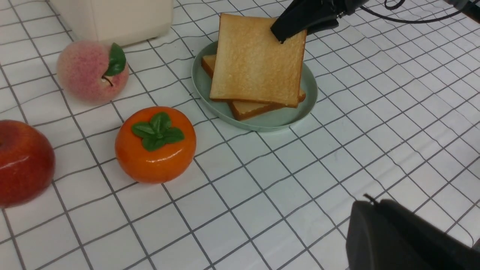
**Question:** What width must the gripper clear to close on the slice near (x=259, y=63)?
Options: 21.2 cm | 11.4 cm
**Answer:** 11.4 cm

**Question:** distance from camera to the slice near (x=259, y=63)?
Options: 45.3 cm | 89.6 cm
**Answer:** 45.3 cm

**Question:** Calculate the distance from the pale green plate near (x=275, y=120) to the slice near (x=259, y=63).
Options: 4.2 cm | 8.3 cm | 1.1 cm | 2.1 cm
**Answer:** 8.3 cm

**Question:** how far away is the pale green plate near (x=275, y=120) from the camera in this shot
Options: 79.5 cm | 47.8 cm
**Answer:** 47.8 cm

